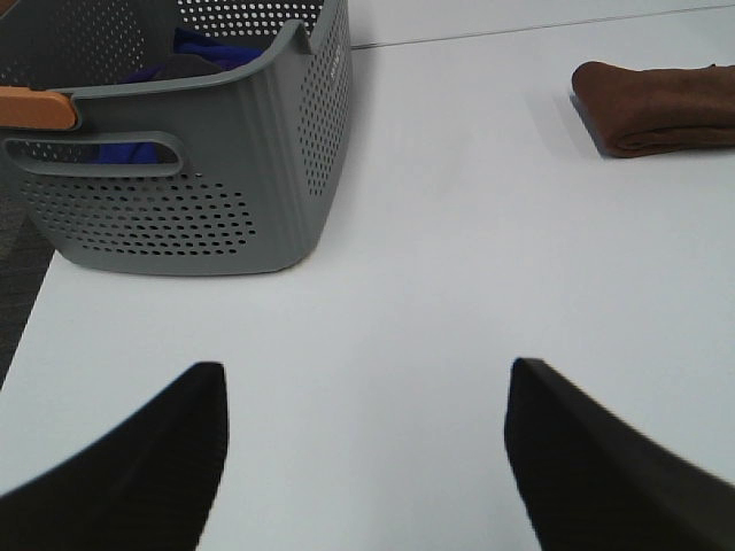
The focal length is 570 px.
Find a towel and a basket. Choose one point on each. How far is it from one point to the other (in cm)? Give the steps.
Towel: pixel (655, 109), depth ≈ 49.7 cm
Basket: pixel (196, 172), depth ≈ 37.5 cm
Difference in the image plane ≈ 37.0 cm
Depth difference = 49.7 - 37.5 = 12.2 cm
Total distance = sqrt(difference in the image plane^2 + depth difference^2) = sqrt(37.0^2 + 12.2^2) = 39.0 cm
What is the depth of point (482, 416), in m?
0.37
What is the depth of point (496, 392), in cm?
38.3
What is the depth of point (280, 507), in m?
0.34
